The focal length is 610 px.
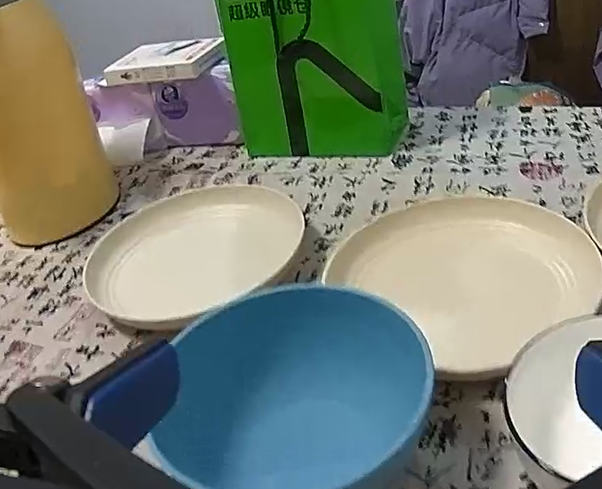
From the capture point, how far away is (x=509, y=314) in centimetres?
41.6

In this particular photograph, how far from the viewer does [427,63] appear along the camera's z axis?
1.247 meters

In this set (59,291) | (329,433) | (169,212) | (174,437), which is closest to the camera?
(174,437)

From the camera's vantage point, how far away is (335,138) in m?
0.672

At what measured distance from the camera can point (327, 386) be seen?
366mm

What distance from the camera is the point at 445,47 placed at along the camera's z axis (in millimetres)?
1207

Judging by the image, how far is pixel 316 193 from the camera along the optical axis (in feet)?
2.034

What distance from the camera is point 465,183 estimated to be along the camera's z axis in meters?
0.582

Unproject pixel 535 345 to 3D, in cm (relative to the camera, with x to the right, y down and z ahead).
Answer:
(12.3, 5.5, 30.5)

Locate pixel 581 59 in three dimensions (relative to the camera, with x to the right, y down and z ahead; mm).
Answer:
(572, -378, 1115)

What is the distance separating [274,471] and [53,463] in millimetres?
278

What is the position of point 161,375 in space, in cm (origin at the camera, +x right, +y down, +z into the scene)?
(-2.9, 2.7, 12.0)

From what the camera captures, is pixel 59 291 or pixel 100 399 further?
pixel 59 291

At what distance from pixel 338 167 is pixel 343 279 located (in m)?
0.220

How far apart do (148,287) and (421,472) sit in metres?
0.304

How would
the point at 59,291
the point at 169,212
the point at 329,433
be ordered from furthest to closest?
1. the point at 169,212
2. the point at 59,291
3. the point at 329,433

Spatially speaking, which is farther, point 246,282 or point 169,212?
point 169,212

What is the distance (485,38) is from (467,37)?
0.038m

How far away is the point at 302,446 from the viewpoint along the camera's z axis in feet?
1.127

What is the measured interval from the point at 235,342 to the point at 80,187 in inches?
13.93

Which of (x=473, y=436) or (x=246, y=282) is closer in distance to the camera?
(x=473, y=436)

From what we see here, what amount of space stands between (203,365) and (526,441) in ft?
0.614

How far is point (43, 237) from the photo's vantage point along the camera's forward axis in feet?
2.084
